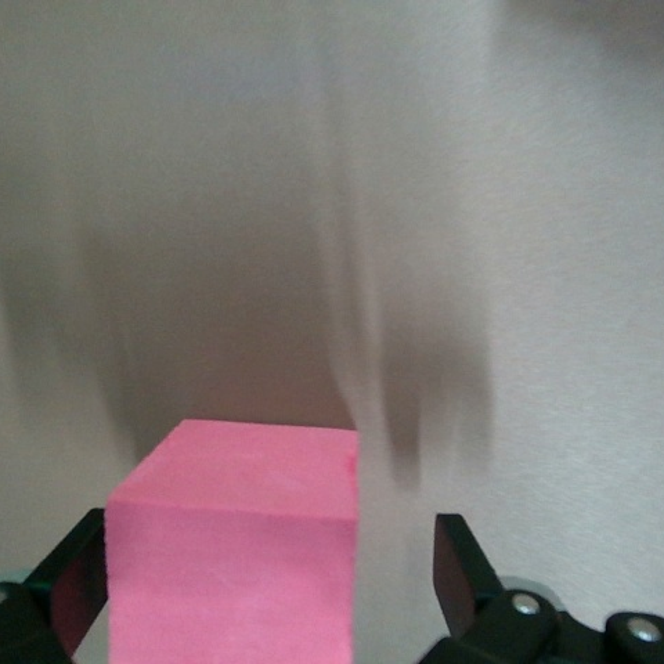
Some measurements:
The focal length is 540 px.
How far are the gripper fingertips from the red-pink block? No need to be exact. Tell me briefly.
About 2 in.
